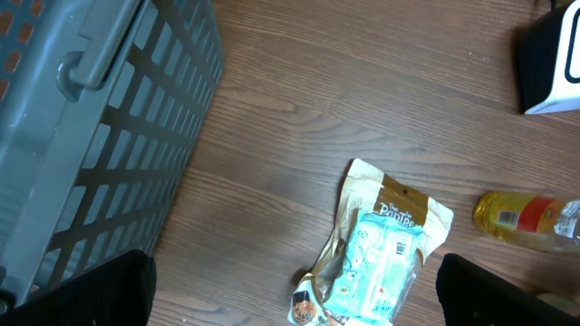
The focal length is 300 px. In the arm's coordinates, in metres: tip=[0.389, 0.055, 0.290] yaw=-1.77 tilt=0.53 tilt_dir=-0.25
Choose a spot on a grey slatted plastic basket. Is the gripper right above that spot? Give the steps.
Grey slatted plastic basket: at (111, 62)
Going straight down, the gripper lands at: (283, 206)
Error right in the image ≈ -0.084 m
Error up in the image ≈ 0.084 m
Image right, in the arm's axes = (cos(yaw), sin(yaw)) = (cos(-1.77), sin(-1.77)) = (-0.198, -0.980)
Image up, in the arm's axes = (-sin(yaw), cos(yaw)) = (0.980, -0.198)
Move = error right · image right + error up · image up = -0.084 · (-0.198, -0.980) + 0.084 · (0.980, -0.198) = (0.099, 0.066) m
New position = tip + move = (0.389, 0.055) + (0.099, 0.066) = (0.488, 0.121) m
Distance to move = √(0.099² + 0.066²) = 0.119 m
Lined up (within 0.02 m)? 0.119 ≥ 0.02, so no
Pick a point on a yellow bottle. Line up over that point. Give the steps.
Yellow bottle: at (530, 220)
Going straight down, the gripper lands at: (283, 206)
Error right in the image ≈ 0.264 m
Error up in the image ≈ -0.007 m
Image right, in the arm's axes = (cos(yaw), sin(yaw)) = (cos(-1.77), sin(-1.77)) = (-0.198, -0.980)
Image up, in the arm's axes = (-sin(yaw), cos(yaw)) = (0.980, -0.198)
Move = error right · image right + error up · image up = 0.264 · (-0.198, -0.980) + (-0.007) · (0.980, -0.198) = (-0.059, -0.257) m
New position = tip + move = (0.389, 0.055) + (-0.059, -0.257) = (0.330, -0.202) m
Distance to move = √((-0.059)² + (-0.257)²) = 0.264 m
Lined up before the move (within 0.02 m)? 0.264 ≥ 0.02, so no
